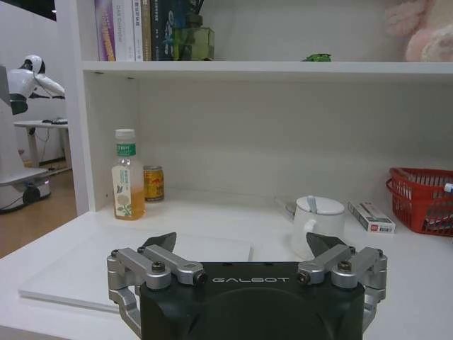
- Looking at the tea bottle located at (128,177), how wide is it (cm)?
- roughly 6.7 cm
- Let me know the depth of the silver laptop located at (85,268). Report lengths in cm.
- Somewhere near 42.7 cm.
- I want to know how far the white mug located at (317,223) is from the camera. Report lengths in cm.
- It's about 46.6 cm away.
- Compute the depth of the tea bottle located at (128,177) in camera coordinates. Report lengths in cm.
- It's 60.1 cm away.
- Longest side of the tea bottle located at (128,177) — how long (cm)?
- 20.4 cm end to end.
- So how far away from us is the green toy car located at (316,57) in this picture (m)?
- Its depth is about 0.551 m.
